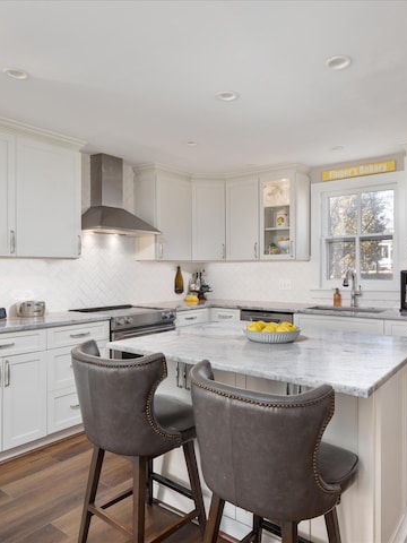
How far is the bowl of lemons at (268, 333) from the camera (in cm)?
222.7
